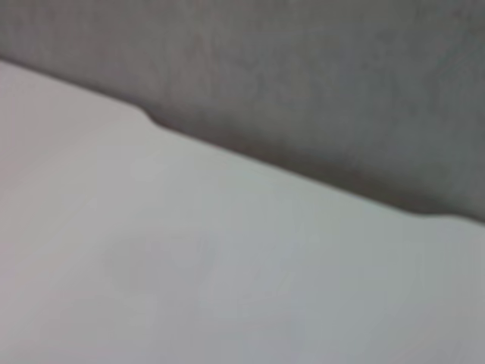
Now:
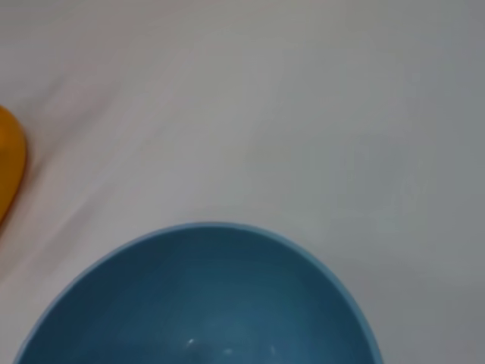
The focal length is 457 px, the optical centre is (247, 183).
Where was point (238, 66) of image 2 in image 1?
[71, 212]
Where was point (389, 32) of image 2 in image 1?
[207, 203]
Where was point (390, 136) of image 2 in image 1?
[191, 299]
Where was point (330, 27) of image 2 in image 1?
[161, 190]
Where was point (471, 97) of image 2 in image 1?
[258, 271]
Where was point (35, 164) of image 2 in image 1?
out of view
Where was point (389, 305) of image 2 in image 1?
out of view
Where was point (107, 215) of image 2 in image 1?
out of view
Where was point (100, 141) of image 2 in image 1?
out of view
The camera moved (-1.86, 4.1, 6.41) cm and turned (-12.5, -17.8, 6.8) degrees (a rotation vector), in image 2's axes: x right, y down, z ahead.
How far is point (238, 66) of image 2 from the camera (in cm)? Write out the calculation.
In image 1: (71, 212)
Lens distortion: small
With the camera's turn undone = (71, 212) rotated by (12.5, 17.8, -6.8) degrees = (219, 124)
Disparity in y = 124 - 66 = 58 px
Pixels from centre = 124 - 183 = -59 px
Depth = (focal length * move down - pixels from centre * move ahead) / disparity = (457 * 4.1 - (-59) * 6.41) / 58 = (1873.7 - (-378.19)) / 58 = 2251.89 / 58 = 38.8 cm
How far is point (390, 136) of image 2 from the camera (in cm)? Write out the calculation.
In image 1: (191, 299)
Lens distortion: small
With the camera's turn undone = (191, 299) rotated by (12.5, 17.8, -6.8) degrees = (342, 194)
Disparity in y = 194 - 136 = 58 px
Pixels from centre = 194 - 183 = 11 px
Depth = (focal length * move down - pixels from centre * move ahead) / disparity = (457 * 4.1 - 11 * 6.41) / 58 = (1873.7 - 70.51) / 58 = 1803.19 / 58 = 31.1 cm
